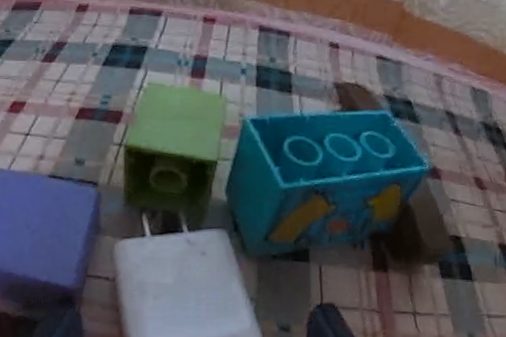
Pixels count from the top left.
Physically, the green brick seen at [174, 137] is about 2 in in length.
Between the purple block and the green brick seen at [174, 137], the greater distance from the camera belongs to the green brick.
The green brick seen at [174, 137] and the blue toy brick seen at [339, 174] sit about 2 in from each other.
